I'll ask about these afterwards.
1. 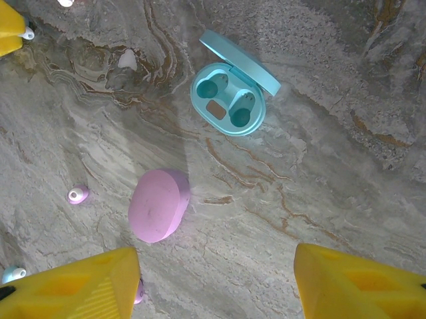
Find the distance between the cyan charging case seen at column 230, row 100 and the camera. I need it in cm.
About 18.1 cm.

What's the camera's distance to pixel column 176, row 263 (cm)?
Maybe 22.1 cm.

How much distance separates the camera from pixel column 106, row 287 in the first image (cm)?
It's roughly 6.8 cm from the lens.

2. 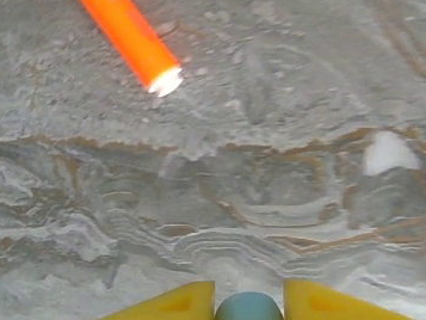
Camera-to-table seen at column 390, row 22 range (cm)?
It's 17.4 cm away.

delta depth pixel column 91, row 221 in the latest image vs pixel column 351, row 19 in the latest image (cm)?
Approximately 3.6 cm.

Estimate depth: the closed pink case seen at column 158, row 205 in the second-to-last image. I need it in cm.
Somewhere near 19.4 cm.

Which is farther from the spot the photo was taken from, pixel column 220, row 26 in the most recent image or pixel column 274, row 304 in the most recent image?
The farther one is pixel column 220, row 26 in the most recent image.

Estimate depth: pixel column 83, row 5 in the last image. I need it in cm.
19.3 cm from the camera.

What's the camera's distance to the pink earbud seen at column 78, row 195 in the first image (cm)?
About 23.6 cm from the camera.

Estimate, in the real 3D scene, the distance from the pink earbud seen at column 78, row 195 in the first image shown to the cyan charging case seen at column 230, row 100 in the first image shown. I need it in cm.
About 16.4 cm apart.

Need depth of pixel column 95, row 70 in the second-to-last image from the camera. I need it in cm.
Roughly 24.8 cm from the viewpoint.

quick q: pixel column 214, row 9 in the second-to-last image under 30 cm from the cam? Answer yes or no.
yes

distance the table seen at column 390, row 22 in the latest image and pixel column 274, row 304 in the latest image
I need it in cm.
Around 12.7 cm, point to point.

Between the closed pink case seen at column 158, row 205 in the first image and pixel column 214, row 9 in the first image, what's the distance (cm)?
15.8 cm

